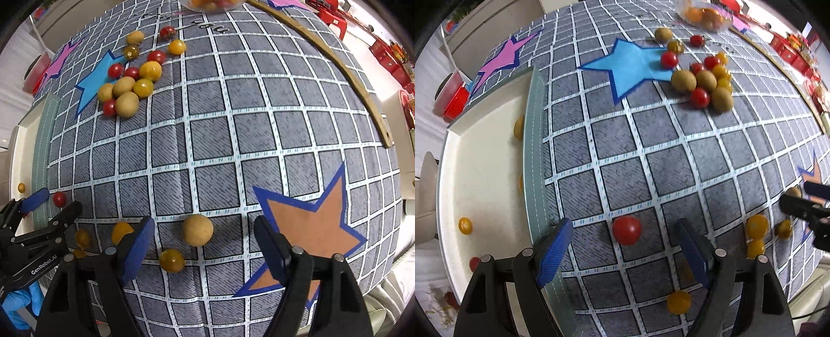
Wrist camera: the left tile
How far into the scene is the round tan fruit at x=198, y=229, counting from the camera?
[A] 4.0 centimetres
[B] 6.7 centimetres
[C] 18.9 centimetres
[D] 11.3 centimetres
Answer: D
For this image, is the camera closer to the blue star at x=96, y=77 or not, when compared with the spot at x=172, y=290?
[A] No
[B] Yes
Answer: A
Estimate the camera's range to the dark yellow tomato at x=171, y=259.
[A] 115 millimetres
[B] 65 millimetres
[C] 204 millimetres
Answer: A
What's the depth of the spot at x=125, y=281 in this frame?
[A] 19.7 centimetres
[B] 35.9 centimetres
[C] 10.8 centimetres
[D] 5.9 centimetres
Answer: D
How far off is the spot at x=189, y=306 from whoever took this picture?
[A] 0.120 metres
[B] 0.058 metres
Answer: A
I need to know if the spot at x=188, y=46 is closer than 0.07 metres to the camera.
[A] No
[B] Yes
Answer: A
